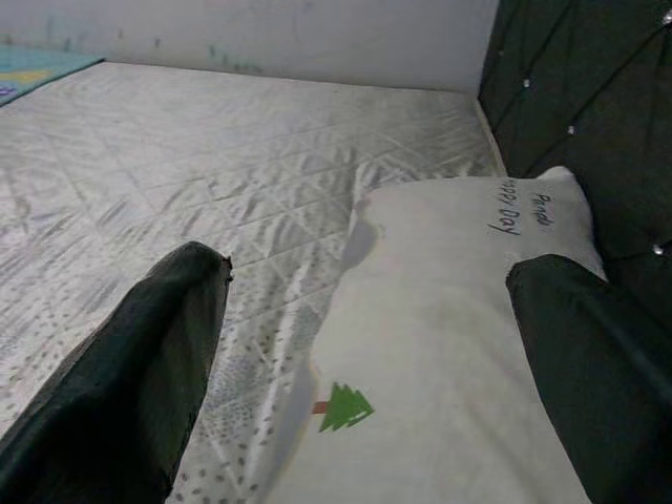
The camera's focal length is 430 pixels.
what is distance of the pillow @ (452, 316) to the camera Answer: 0.366 m
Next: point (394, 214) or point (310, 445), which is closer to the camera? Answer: point (310, 445)
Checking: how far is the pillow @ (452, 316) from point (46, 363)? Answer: 0.467 m
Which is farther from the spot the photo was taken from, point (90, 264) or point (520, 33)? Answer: point (520, 33)
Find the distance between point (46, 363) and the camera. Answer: 0.504 m
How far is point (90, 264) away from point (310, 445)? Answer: 0.483 m
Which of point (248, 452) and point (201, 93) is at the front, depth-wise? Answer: point (248, 452)
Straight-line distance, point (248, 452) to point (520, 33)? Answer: 0.964 m
